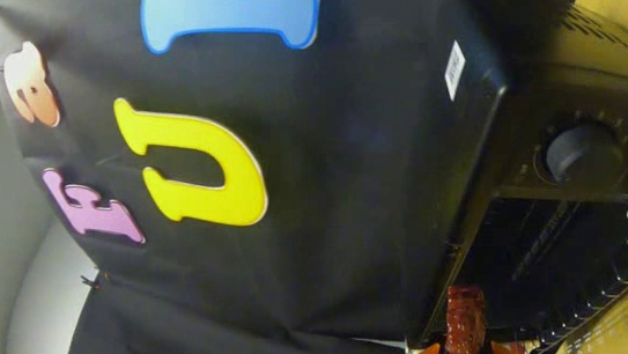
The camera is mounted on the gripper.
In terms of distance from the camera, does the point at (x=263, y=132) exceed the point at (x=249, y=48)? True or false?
True.
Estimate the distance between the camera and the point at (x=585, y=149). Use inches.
The depth is 5.0 inches.
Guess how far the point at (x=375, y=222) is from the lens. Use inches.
I'd estimate 25.2 inches.
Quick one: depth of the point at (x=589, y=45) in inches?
That's 6.1 inches.
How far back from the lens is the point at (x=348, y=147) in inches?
About 22.5 inches from the camera.
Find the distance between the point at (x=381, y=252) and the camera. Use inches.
That's 26.8 inches.
